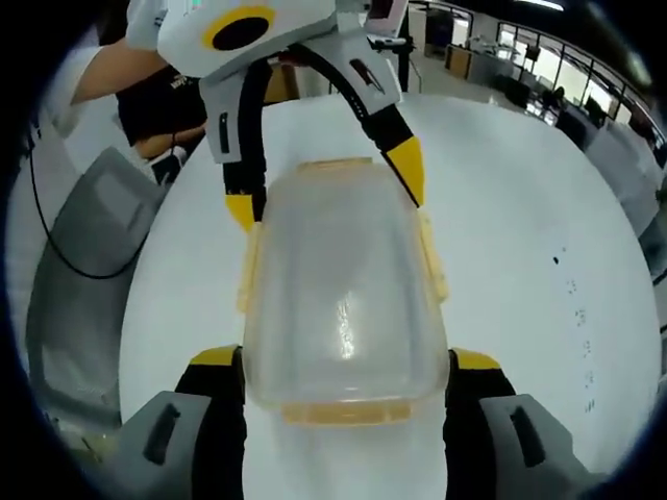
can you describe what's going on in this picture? a clear plastic box with yellowish clips is being held by grippers over a white table. another gripper with yellow tips reaches in from the top, and a person in dark clothing is partly visible at the left. behind the table there's a room with desks and big windows.
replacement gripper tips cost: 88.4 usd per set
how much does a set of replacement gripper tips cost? a set costs 88.4 usd.
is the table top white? yes, it's white
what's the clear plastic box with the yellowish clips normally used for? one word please storage
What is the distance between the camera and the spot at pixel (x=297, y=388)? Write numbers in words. Nine centimetres.
